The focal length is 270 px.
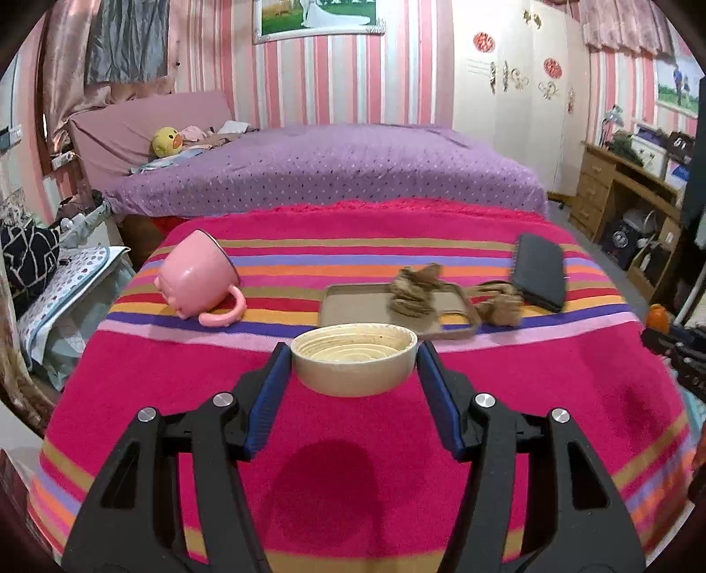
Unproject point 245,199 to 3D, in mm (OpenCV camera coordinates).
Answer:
(-404, -306, 941)

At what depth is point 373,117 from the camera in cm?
243.4

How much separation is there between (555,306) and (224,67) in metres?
3.328

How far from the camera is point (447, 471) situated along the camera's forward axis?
13.8cm

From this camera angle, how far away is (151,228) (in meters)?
1.006

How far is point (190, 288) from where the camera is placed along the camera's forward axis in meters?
0.221

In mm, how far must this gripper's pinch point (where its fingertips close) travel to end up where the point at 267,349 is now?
121

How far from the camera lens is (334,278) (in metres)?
0.297

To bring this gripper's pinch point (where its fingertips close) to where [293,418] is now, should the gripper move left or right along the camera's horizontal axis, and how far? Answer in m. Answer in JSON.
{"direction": "left", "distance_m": 0.042}

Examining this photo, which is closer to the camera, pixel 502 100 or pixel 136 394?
pixel 136 394

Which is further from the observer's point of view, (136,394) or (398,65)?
(398,65)

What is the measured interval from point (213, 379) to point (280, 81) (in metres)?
2.980

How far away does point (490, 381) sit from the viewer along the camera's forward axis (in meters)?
0.191

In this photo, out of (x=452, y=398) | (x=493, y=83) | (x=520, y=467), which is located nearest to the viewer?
(x=452, y=398)

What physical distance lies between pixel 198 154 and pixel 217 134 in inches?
28.06

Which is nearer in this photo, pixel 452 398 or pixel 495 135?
pixel 452 398

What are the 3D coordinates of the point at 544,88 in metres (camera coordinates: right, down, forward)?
(1.745, -1.749, 1.536)

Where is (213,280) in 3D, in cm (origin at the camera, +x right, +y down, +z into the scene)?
(-13.2, 0.0, 23.5)

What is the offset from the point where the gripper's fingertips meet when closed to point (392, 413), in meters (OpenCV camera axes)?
(0.029, 0.060, 0.047)

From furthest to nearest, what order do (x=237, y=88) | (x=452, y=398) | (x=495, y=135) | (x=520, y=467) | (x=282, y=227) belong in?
(x=237, y=88) → (x=495, y=135) → (x=282, y=227) → (x=520, y=467) → (x=452, y=398)

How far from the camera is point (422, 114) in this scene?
2.375 meters

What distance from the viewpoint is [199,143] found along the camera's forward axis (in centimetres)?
160.7

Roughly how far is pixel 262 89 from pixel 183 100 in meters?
0.942

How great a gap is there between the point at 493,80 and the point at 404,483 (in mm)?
2608

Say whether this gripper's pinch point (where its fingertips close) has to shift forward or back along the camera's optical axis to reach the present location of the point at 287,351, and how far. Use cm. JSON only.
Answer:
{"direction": "back", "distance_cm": 2.2}

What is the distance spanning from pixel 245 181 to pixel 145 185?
1.877 feet

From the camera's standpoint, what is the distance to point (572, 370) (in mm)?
184
